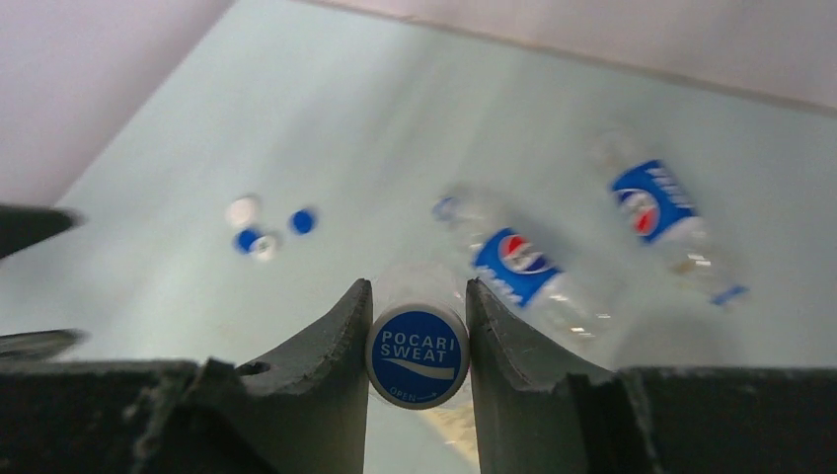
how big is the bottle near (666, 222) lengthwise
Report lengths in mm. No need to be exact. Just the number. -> 240
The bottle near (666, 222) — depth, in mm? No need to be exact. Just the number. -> 419
